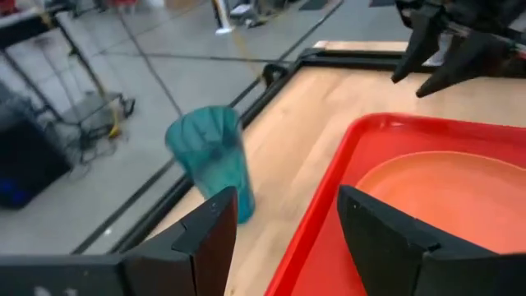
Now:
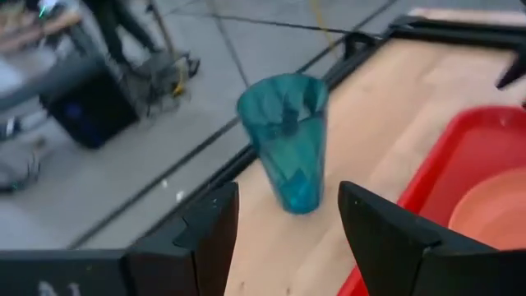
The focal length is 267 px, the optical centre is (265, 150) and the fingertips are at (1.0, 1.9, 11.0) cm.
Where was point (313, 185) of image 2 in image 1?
[243, 199]
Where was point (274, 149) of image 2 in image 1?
[205, 173]
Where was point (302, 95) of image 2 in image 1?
[222, 123]
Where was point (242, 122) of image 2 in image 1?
[174, 153]
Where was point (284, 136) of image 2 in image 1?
[213, 160]
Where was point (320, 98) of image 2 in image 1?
[232, 124]
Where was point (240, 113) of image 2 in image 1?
[170, 144]
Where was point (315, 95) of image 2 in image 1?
[227, 123]
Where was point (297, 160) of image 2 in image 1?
[227, 180]
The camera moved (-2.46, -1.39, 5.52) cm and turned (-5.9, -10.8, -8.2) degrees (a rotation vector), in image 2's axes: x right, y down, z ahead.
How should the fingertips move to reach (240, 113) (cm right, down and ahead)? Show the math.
In image 1: (170, 144)
Lens distortion: small, but the shift is too small to rely on once the turn is undone
Estimated depth ≈ 26.8 cm
Right of the camera = (x − centre x) × depth ÷ focal length = (240 − 265) × 26.8 ÷ 267 = -2.5 cm
Down from the camera = (y − centre y) × depth ÷ focal length = (113 − 150) × 26.8 ÷ 267 = -3.7 cm
Offset = (right, down, depth) − fingertips = (-2.5, -3.7, 26.8) − (1.0, 1.9, 11.0) = (-3.5, -5.6, 15.8) cm
Between the fingers? no
